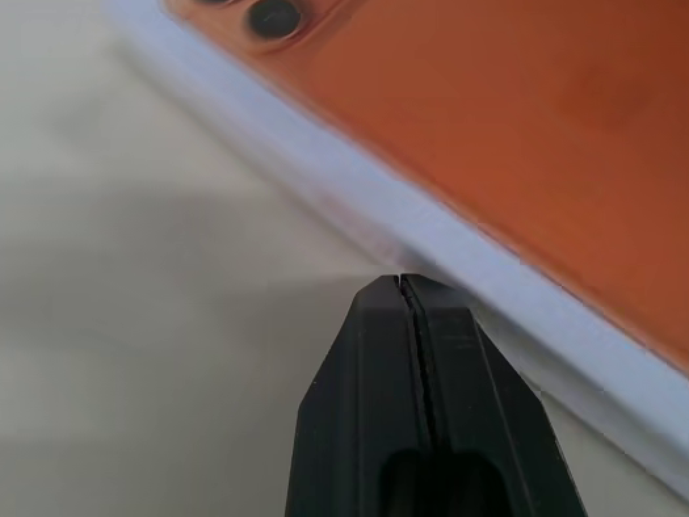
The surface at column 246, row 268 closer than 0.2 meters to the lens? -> Yes.
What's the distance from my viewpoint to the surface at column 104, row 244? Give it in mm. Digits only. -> 104
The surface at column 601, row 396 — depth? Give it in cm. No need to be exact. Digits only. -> 8
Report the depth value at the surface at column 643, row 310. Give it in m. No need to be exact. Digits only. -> 0.08
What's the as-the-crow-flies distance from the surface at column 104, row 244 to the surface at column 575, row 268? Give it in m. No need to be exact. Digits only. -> 0.09
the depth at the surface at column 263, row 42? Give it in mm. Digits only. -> 98
